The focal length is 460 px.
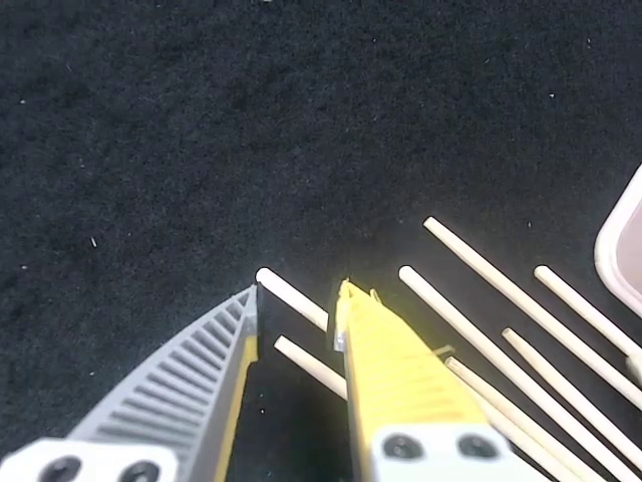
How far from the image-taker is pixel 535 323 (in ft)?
0.574

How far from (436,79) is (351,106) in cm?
3.9

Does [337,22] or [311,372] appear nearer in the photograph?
[311,372]

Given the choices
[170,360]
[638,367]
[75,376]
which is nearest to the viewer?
[170,360]

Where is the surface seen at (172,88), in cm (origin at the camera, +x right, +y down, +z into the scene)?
(-5.2, -5.5, 17.3)

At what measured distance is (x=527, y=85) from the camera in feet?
0.643

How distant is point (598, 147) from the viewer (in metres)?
0.195

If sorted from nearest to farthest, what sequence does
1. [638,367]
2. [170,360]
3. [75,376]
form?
[170,360] → [75,376] → [638,367]

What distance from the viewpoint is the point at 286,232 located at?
168mm

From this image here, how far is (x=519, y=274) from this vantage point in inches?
7.02

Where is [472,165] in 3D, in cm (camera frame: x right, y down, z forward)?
(6.6, -2.8, 18.5)

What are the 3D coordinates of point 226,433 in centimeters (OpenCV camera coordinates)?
(-1.7, 4.1, 9.4)

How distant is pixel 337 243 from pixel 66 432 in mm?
109

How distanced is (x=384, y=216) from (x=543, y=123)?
0.271 feet

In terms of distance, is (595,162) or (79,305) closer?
(79,305)

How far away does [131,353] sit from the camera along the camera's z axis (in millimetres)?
153

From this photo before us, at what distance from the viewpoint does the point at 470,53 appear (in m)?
0.195

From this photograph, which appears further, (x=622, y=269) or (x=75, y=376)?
(x=622, y=269)

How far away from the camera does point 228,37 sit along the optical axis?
0.180 m

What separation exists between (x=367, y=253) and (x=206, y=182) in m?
0.065

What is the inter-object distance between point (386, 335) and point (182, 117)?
4.46 inches

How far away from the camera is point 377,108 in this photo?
0.184 metres

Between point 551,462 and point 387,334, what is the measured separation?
104mm
